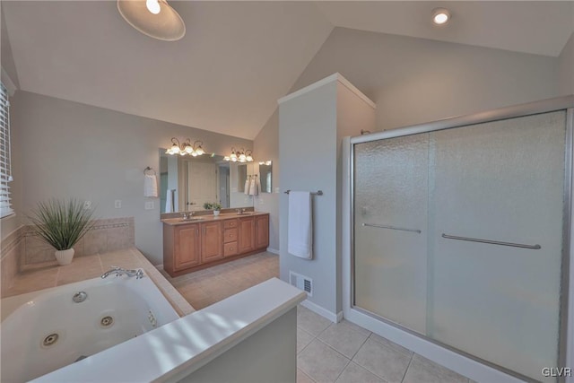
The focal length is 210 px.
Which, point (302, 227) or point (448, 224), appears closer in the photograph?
point (448, 224)

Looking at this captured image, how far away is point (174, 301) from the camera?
147 centimetres

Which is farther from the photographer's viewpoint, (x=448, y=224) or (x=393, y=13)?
(x=393, y=13)

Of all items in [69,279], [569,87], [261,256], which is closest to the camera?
[569,87]

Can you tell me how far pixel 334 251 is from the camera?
2111 millimetres

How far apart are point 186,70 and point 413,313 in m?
3.66

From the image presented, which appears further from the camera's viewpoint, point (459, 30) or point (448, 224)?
point (459, 30)

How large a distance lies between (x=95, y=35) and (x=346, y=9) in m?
2.67

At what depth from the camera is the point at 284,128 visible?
255 centimetres

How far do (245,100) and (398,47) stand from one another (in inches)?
91.1

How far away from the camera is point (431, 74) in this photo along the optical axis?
7.82 ft

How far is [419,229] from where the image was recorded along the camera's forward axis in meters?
1.79

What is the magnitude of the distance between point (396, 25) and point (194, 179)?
3.54m

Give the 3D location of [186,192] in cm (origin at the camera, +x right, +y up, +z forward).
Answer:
(-171, -2, 358)

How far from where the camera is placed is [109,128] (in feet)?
9.00

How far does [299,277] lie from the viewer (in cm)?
243

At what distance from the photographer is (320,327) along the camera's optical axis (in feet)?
6.57

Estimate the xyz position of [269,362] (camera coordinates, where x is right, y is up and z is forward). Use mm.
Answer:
(-70, -684, 835)

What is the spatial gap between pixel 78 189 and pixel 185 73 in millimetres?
1948

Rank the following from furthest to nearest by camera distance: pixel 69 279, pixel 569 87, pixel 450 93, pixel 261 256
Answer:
pixel 261 256 > pixel 450 93 > pixel 69 279 > pixel 569 87

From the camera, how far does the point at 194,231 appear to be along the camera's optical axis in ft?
10.4

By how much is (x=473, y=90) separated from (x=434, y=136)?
3.39ft

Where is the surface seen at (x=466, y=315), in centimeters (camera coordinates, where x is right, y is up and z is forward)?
(135, -93, 156)
